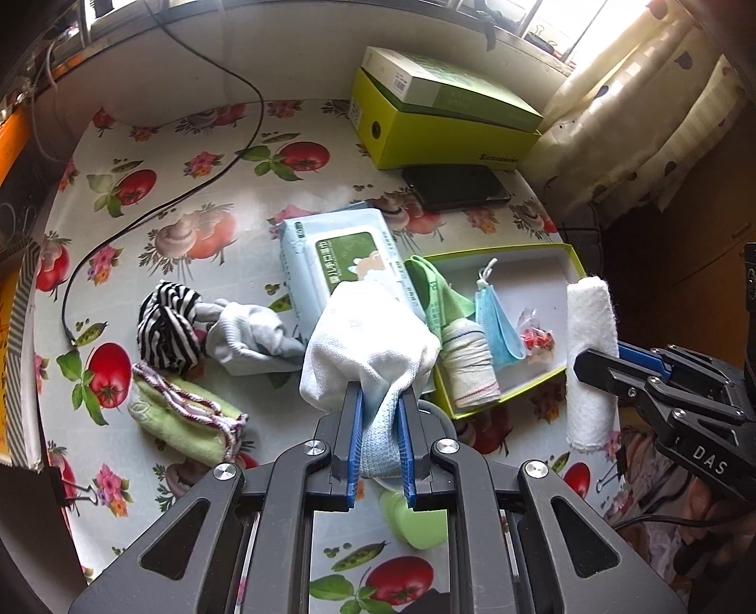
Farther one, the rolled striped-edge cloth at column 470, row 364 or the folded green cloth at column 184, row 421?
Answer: rolled striped-edge cloth
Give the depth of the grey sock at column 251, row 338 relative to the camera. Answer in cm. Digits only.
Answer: 20
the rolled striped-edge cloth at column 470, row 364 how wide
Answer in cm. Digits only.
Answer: 5
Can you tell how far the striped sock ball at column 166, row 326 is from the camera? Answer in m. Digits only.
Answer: 0.18
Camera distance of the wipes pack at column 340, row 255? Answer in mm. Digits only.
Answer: 222
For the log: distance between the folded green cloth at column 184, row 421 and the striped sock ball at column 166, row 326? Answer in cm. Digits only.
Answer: 8
